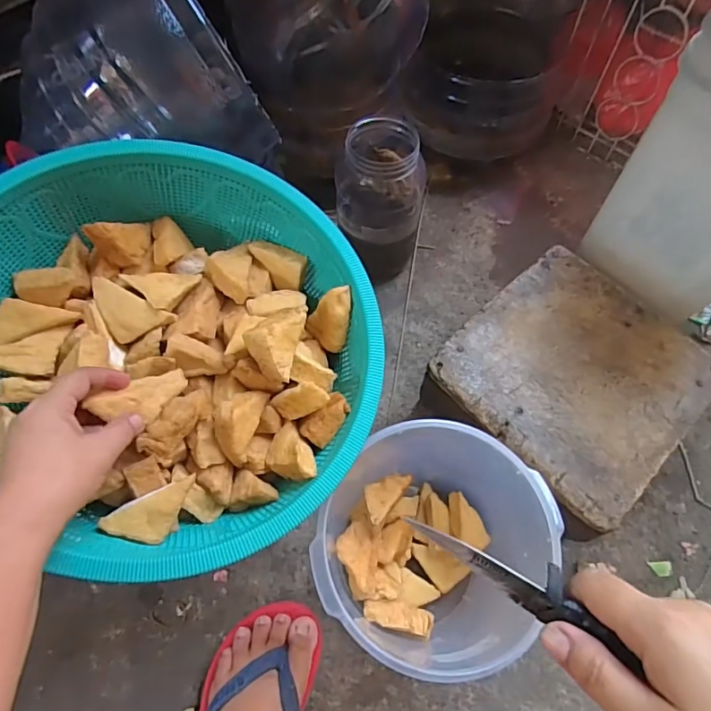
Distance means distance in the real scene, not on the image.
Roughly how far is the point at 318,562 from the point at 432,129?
0.657 meters

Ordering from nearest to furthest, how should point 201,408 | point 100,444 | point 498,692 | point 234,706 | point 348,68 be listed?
point 100,444
point 201,408
point 234,706
point 498,692
point 348,68

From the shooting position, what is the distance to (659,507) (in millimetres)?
622

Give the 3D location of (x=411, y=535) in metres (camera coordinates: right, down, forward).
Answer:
(0.062, 0.201, 0.564)

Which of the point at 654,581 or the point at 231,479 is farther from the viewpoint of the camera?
the point at 654,581

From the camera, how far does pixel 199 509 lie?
0.437m

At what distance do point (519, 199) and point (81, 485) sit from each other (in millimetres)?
753

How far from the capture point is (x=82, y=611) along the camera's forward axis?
548 millimetres

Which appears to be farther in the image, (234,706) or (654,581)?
(654,581)

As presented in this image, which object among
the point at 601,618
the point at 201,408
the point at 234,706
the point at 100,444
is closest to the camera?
the point at 601,618

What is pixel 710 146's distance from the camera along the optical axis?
1.613ft

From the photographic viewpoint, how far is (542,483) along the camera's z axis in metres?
0.445

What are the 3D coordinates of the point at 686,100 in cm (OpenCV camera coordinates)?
(31.7, -24.4, 48.5)

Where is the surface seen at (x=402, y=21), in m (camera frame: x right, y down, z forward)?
(0.058, -0.412, 0.624)

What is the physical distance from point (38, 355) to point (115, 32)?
29.3cm

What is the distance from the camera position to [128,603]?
0.558m

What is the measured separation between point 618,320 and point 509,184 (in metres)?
0.360

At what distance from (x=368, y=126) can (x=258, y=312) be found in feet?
0.949

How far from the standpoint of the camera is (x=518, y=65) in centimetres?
87.8

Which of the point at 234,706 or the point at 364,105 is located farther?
the point at 364,105

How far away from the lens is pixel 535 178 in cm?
84.4

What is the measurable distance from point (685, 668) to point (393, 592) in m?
0.362

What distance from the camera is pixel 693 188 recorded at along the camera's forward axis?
1.742 feet
